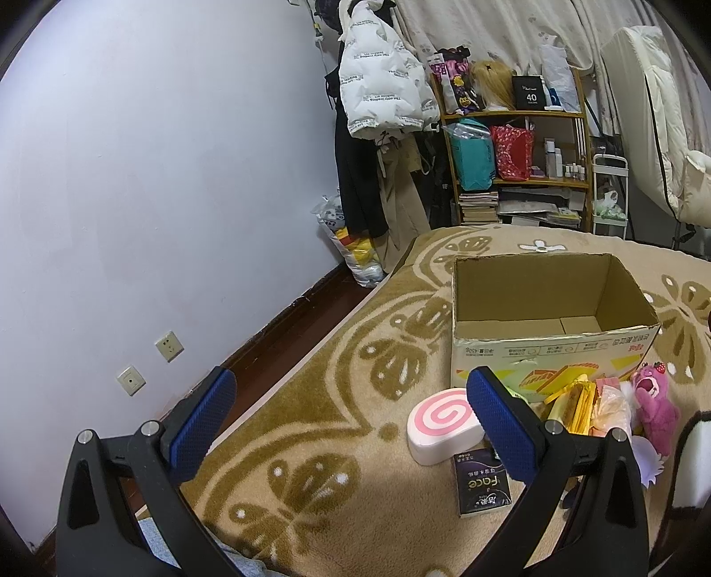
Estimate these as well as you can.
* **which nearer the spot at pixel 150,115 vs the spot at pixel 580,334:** spot at pixel 580,334
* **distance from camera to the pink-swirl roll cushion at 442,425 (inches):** 8.2
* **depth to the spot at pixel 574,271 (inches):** 11.0
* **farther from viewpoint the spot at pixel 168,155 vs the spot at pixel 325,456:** spot at pixel 168,155
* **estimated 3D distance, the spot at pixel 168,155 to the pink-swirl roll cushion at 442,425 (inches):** 41.2
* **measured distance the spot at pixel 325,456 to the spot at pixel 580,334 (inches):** 11.5
